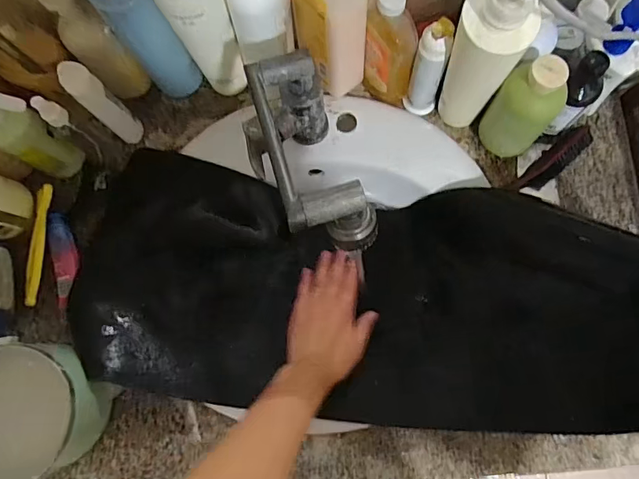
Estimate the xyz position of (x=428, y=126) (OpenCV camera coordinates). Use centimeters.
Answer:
(15.3, -15.7, 62.1)

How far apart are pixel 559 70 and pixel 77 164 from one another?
59.6cm

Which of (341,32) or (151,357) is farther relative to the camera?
(151,357)

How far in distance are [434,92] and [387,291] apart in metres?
0.271

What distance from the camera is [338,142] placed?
62.9 centimetres

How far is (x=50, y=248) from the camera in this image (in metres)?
0.603

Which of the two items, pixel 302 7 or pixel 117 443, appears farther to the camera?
pixel 117 443

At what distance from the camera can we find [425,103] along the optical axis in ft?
2.000

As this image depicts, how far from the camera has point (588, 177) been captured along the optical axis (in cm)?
60.1

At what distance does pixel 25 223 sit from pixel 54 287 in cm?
9.1

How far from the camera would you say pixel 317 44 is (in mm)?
546

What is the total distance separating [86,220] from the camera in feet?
2.010

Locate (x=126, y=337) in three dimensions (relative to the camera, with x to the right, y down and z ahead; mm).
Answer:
(-231, 119, 577)

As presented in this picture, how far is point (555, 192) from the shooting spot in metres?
0.601

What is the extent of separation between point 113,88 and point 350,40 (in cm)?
32.0

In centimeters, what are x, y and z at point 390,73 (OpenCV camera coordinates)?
(9.1, -21.1, 57.2)

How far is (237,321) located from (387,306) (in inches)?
8.03

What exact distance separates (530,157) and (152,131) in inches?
20.72

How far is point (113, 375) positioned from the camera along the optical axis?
0.580 meters

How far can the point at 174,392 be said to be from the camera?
1.884 feet

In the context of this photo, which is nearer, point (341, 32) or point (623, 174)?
point (341, 32)
